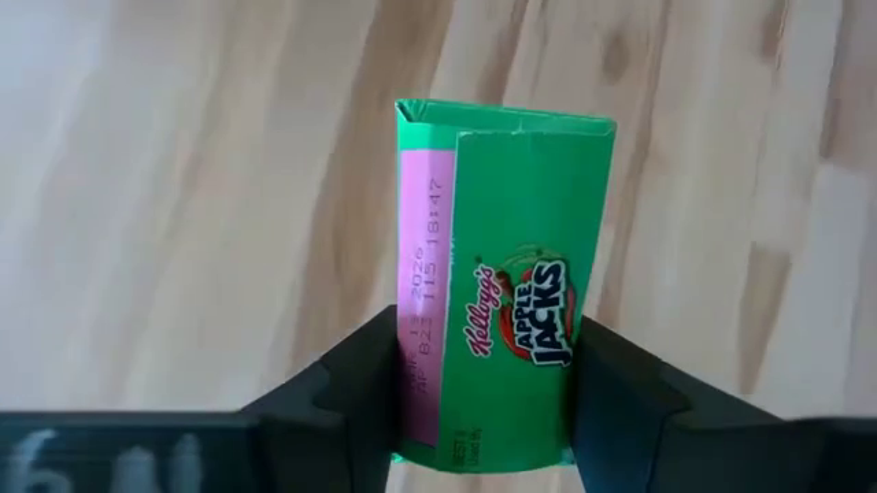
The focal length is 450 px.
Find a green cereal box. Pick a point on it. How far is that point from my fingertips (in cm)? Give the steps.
Where the fingertips would meet: pixel (483, 327), depth ≈ 11.0 cm
Green cereal box: pixel (503, 166), depth ≈ 7.5 cm
Forward = object depth - fingertip depth = 7.5 - 11.0 = -3.5 cm
Right of the fingertips ≈ 0.0 cm
Down from the fingertips ≈ -3.3 cm
Straight-line distance = sqrt(forward^2 + right^2 + down^2) = sqrt((-3.5)^2 + 0.0^2 + (-3.3)^2) = 4.8 cm
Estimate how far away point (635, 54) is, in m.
0.288
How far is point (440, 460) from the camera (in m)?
0.085
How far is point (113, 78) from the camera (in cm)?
23.7
